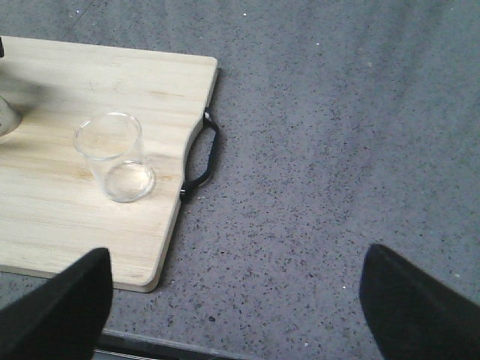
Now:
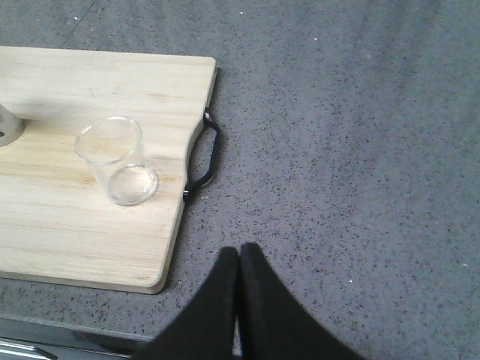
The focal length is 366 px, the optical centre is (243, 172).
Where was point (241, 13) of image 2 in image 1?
[244, 14]
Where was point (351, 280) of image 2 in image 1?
[344, 286]
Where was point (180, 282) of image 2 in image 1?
[173, 281]
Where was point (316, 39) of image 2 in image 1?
[317, 44]
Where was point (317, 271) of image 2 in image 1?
[311, 275]
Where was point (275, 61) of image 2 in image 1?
[277, 64]
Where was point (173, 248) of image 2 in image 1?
[168, 247]
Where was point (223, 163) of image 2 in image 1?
[220, 163]
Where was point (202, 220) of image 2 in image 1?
[197, 220]
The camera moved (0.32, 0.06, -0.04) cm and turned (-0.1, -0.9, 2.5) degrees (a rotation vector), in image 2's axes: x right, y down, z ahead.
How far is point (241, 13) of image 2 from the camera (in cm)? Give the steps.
In image 1: (244, 14)
Lens distortion: small
Without the rotation = (244, 14) rotated by (0.1, 0.9, -2.5) degrees = (243, 13)
Parallax in x = 243 - 241 = 2 px, too small to triangulate
Depth ≈ 52.2 cm
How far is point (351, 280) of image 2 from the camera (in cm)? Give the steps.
In image 1: (344, 286)
Lens distortion: small
Without the rotation = (344, 286) rotated by (0.1, 0.9, -2.5) degrees = (355, 281)
Parallax in x = 355 - 351 = 4 px, too small to triangulate
Depth ≈ 28.1 cm
